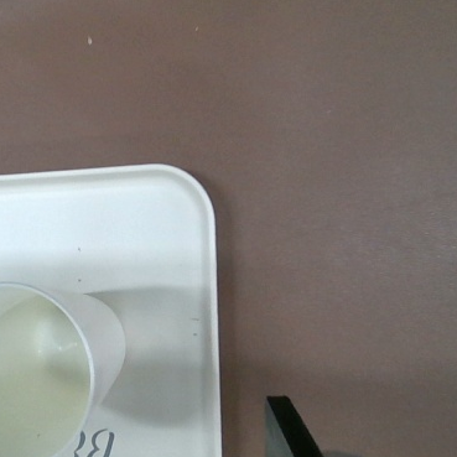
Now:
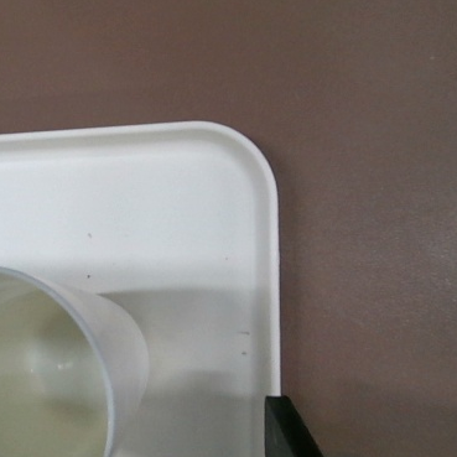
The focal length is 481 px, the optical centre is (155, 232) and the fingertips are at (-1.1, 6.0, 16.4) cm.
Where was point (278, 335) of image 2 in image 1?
[216, 320]
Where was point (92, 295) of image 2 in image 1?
[82, 295]
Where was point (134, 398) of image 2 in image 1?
[113, 371]
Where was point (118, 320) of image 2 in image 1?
[101, 314]
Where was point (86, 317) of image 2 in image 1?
[76, 313]
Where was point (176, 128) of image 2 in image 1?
[140, 169]
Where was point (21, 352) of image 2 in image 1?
[31, 338]
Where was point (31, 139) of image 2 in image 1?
[32, 178]
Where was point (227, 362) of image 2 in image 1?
[183, 340]
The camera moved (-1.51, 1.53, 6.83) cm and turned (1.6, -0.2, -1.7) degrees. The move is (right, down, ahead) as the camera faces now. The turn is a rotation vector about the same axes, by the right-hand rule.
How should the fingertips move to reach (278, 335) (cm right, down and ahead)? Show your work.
Same point in image 1: (216, 320)
Lens distortion: small
Without the rotation = (216, 320) rotated by (-1.6, 0.2, 1.7) degrees = (215, 336)
Shift in x = 215 − 278 = -63 px
Pixels from centre = 215 − 155 = 60 px
Depth = (focal length × move right − pixels from centre × move ahead) / shift = (481 × (-1.51) − 60 × 6.83) / (-63) = (-726.31 − 409.8) / (-63) = -1136.11 / (-63) = 18.0 cm
Right of the camera = (x − centre x) × depth / focal length = (278 − 155) × 18.0 / 481 = 4.6 cm
Down from the camera = (y − centre y) × depth / focal length = (335 − 232) × 18.0 / 481 = 3.9 cm
Offset = (right, down, depth) − fingertips = (4.6, 3.9, 18.0) − (-1.1, 6.0, 16.4) = (5.7, -2.1, 1.6) cm
Between the fingers? no
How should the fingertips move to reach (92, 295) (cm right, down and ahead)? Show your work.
Same point in image 1: (82, 295)
Lens distortion: small
Without the rotation = (82, 295) rotated by (-1.6, 0.2, 1.7) degrees = (81, 306)
Shift in x = 81 − 92 = -11 px
Pixels from centre = 81 − 155 = -74 px
Depth = (focal length × move right − pixels from centre × move ahead) / shift = (481 × (-1.51) − (-74) × 6.83) / (-11) = (-726.31 − (-505.42)) / (-11) = -220.89 / (-11) = 20.1 cm
Right of the camera = (x − centre x) × depth / focal length = (92 − 155) × 20.1 / 481 = -2.6 cm
Down from the camera = (y − centre y) × depth / focal length = (295 − 232) × 20.1 / 481 = 2.6 cm
Offset = (right, down, depth) − fingertips = (-2.6, 2.6, 20.1) − (-1.1, 6.0, 16.4) = (-1.5, -3.4, 3.7) cm
Between the fingers? no
